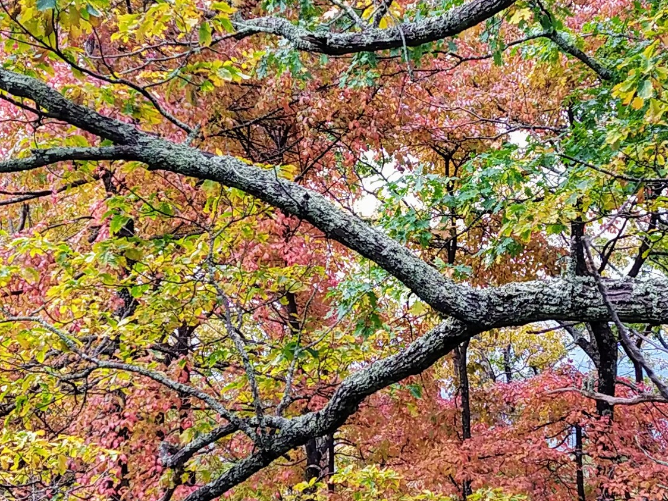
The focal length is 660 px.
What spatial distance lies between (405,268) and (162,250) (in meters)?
1.76

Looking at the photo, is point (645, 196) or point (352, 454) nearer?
point (645, 196)

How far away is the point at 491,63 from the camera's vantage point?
598cm

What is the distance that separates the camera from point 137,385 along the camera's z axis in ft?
16.5

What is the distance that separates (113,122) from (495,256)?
307 centimetres

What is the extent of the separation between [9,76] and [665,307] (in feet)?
8.01

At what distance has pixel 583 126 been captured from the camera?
161 inches

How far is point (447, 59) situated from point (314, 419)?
4.18 m

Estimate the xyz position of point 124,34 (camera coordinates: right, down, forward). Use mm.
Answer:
(-822, -853, 2729)

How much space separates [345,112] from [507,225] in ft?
8.38

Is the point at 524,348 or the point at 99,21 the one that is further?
the point at 524,348

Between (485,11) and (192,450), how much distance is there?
2352 mm

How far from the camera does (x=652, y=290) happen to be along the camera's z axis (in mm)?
2142

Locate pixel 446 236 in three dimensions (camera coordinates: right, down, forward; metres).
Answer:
(0.97, -0.12, 5.63)

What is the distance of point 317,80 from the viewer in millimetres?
5604

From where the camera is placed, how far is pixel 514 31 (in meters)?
5.04

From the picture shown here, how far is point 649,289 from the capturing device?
7.05ft

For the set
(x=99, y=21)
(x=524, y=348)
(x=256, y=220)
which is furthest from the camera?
(x=524, y=348)

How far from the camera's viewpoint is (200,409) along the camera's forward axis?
3925mm

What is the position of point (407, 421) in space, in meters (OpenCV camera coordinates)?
(0.65, 1.50, 5.69)

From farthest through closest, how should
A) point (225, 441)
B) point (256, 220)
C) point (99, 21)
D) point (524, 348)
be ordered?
point (524, 348) > point (225, 441) > point (256, 220) > point (99, 21)

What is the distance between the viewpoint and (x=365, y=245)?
253cm

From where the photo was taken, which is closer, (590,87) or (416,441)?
(590,87)
